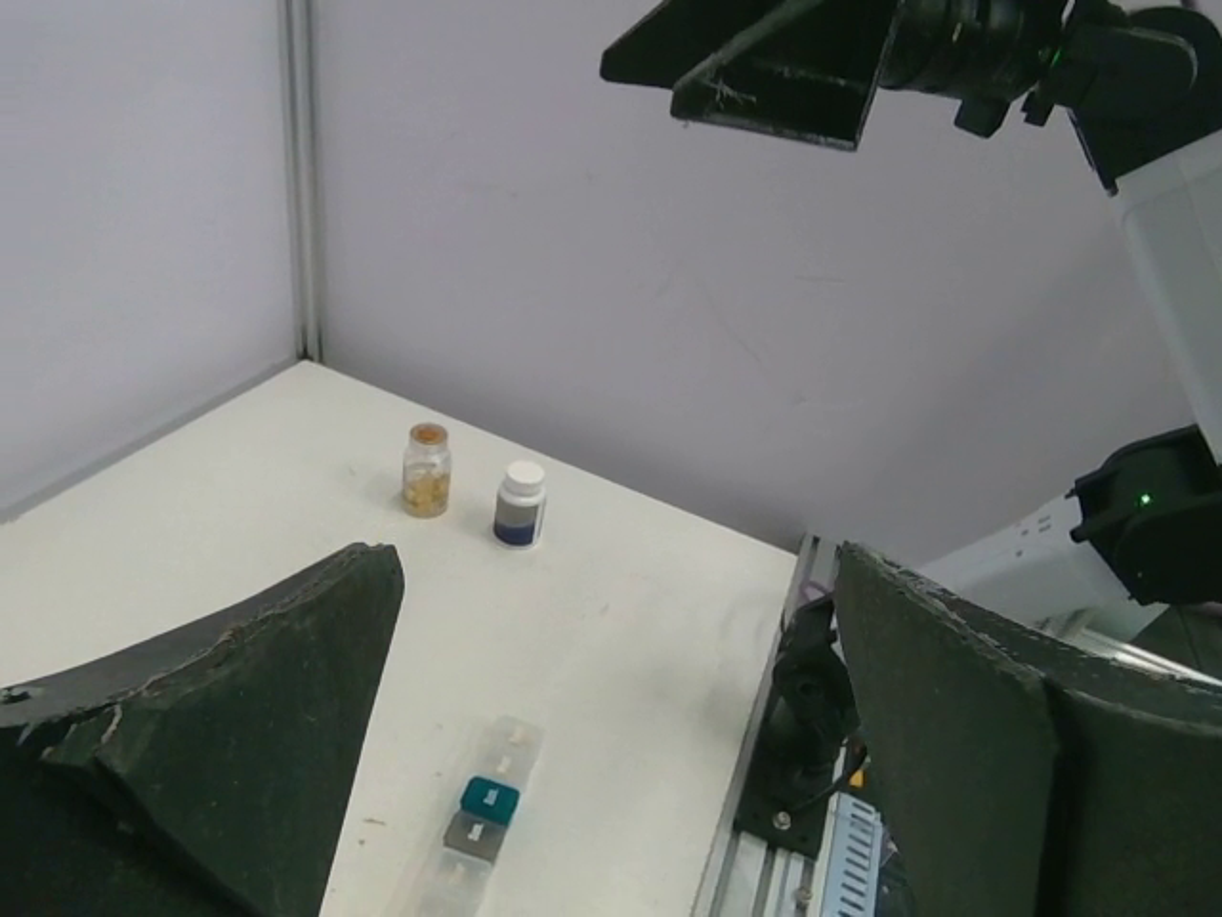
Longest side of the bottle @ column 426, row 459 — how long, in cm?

10.2 centimetres

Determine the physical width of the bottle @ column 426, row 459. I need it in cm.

4.9 centimetres

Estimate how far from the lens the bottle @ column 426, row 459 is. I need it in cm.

77.6 centimetres

